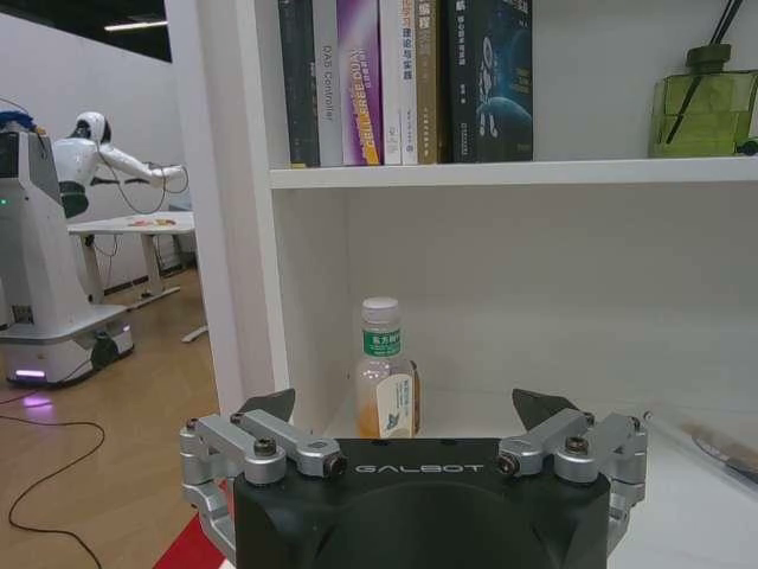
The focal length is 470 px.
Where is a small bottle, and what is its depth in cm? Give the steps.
Pixel: (387, 390)
Edge pixels: (355, 368), (415, 368)
Size in pixels = 415 - 355 = 60 px
Physical size ~ 6.7 cm
Depth = focal length * physical size / size in pixels = 470 * 6.7 / 60 = 52.5 cm
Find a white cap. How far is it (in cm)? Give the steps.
Pixel: (383, 308)
Edge pixels: (363, 311), (398, 311)
Size in pixels = 398 - 363 = 35 px
Physical size ~ 3.8 cm
Depth = focal length * physical size / size in pixels = 470 * 3.8 / 35 = 51.0 cm
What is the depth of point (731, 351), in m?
0.616
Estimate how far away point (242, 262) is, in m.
0.757
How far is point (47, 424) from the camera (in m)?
2.104
